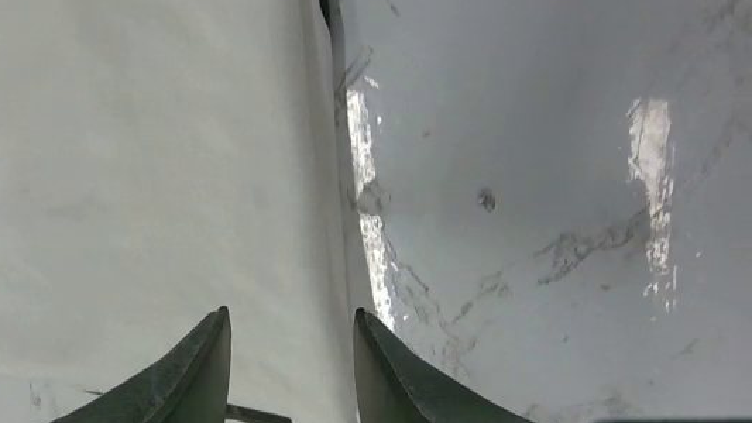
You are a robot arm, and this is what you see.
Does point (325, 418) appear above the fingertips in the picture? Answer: no
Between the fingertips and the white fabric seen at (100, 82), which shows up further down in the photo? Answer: the fingertips
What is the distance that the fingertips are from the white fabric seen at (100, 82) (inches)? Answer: 5.0 in
